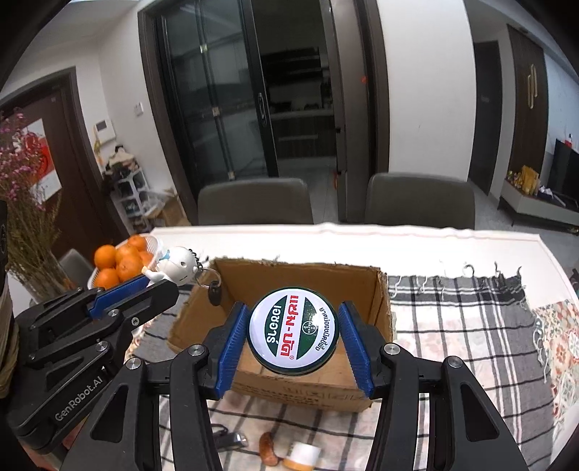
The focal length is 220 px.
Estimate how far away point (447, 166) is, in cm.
109.6
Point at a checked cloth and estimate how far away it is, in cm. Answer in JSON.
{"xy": [437, 332], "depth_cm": 31.0}
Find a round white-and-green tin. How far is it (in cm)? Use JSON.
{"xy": [292, 331], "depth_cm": 10.5}
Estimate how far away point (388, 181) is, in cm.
57.1
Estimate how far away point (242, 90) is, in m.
1.13
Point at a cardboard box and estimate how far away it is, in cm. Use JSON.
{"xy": [330, 388], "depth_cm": 15.5}
